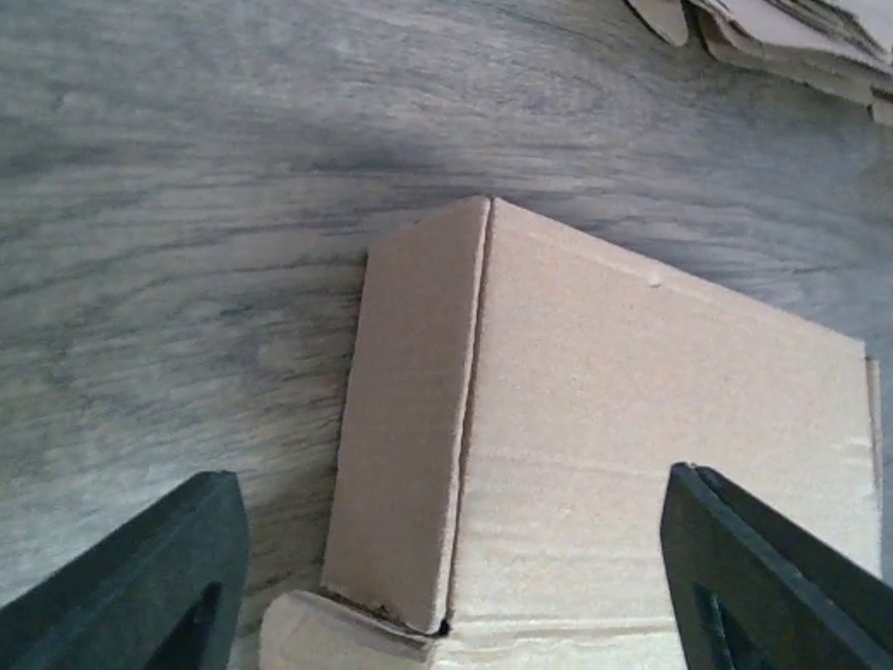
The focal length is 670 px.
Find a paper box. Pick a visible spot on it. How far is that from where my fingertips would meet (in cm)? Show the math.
Where the fingertips would meet: pixel (455, 509), depth: about 9.5 cm
Paper box: pixel (540, 365), depth: about 15.2 cm
Forward = object depth - fingertip depth = 15.2 - 9.5 = 5.7 cm
Right of the fingertips: about 2.0 cm
Down from the fingertips: about -1.2 cm
Straight-line distance = sqrt(forward^2 + right^2 + down^2) = sqrt(5.7^2 + 2.0^2 + (-1.2)^2) = 6.2 cm
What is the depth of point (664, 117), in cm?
28.8
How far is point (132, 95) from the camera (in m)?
0.16
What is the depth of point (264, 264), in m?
0.17
